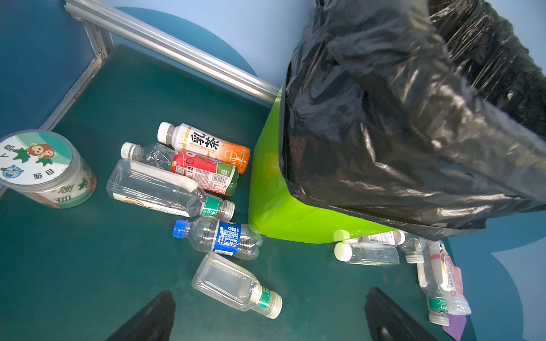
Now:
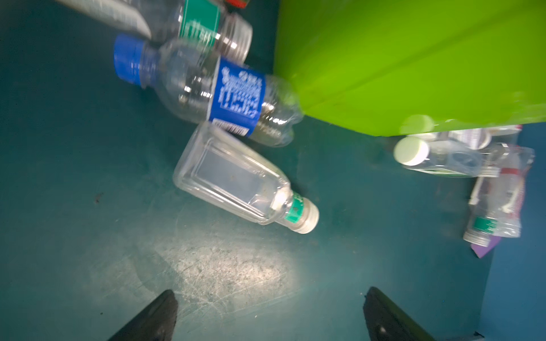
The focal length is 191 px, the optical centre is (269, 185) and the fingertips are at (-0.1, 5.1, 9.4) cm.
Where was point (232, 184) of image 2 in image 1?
[225, 284]
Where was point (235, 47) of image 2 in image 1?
[227, 213]
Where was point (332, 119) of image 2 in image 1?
[286, 238]
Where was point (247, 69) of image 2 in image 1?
[232, 224]
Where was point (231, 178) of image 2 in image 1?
[223, 281]
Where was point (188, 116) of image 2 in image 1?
[202, 249]
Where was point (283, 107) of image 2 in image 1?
[251, 239]
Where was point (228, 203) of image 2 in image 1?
[223, 297]
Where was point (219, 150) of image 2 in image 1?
[217, 265]
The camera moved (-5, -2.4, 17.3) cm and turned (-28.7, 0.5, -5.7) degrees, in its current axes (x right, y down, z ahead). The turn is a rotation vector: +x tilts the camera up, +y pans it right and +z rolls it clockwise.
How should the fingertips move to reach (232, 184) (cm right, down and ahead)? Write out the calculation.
Match in image 1: (225, 284)
Lens distortion: small
With the camera's turn undone = (225, 284) rotated by (28.7, -0.5, 5.7) degrees = (224, 177)
Shift in x = 224 - 232 = -8 px, too small to triangulate
Depth ~ 16.4 cm
Right of the camera = (x - centre x) * depth / focal length = (232 - 269) * 16.4 / 191 = -3.2 cm
Down from the camera = (y - centre y) * depth / focal length = (184 - 185) * 16.4 / 191 = -0.1 cm
From the fingertips = (right, down, depth) - fingertips = (-3.2, -0.1, 16.4) - (-0.1, 5.1, 9.4) = (-3.1, -5.2, 7.0) cm
Is that point where the fingertips would close? no
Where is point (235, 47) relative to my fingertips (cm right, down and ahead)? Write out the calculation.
Match in image 1: (227, 213)
Lens distortion: small, but non-square pixels can throw off triangulation
Depth ~ 17.3 cm
Right of the camera ~ -3.0 cm
Down from the camera ~ -11.7 cm
From the fingertips = (right, down, depth) - fingertips = (-3.0, -11.7, 17.3) - (-0.1, 5.1, 9.4) = (-2.9, -16.8, 7.9) cm
Is that point where the fingertips would close? no
